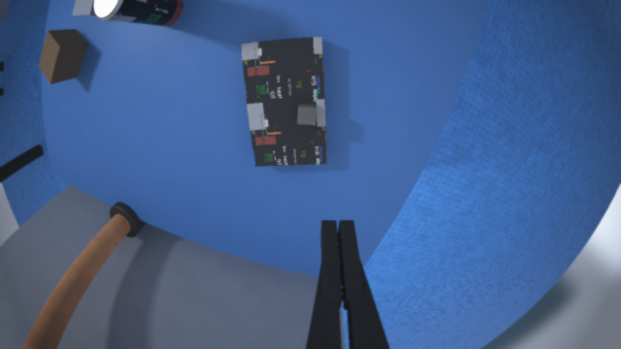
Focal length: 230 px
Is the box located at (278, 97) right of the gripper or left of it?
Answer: left
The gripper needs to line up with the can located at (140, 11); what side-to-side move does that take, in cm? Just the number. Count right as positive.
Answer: -20.6
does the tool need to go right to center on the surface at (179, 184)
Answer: No.
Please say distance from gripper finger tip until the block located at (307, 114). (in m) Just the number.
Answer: 0.201
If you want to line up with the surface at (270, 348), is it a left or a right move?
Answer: left
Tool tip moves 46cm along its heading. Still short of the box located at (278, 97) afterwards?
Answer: No.
